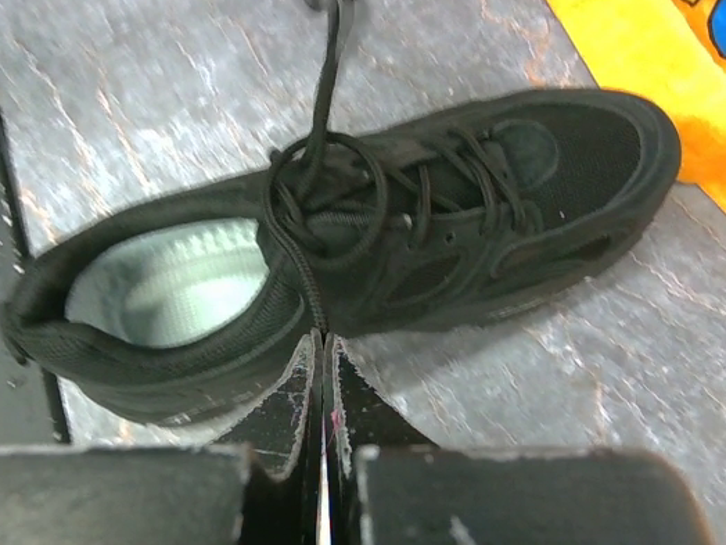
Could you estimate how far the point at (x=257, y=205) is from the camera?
17.9 cm

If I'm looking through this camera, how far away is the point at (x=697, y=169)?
26.8 cm

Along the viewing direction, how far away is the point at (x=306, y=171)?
17.9 cm

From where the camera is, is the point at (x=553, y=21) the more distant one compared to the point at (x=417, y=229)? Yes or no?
yes

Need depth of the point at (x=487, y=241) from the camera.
19.7 cm

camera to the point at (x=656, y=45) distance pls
27.2 cm

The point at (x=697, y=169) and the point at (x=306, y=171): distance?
20.1 cm

